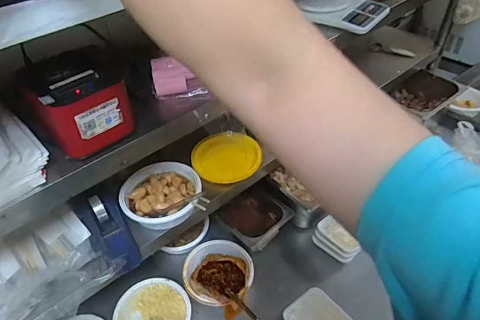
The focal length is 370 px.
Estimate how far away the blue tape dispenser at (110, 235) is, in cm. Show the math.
Edge pixels: (85, 191), (133, 269)
True size ≈ 17.8 cm
Apparent size = sqrt((133 - 85)^2 + (269 - 191)^2) = 92 px
Distance from the camera = focal length * true size / apparent size = 370 * 17.8 / 92 = 71.6 cm
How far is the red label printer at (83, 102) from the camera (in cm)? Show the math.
Edge pixels: (61, 52), (94, 153)
True size ≈ 17.3 cm
Apparent size = sqrt((94 - 61)^2 + (153 - 52)^2) = 106 px
Distance from the camera = focal length * true size / apparent size = 370 * 17.3 / 106 = 60.4 cm
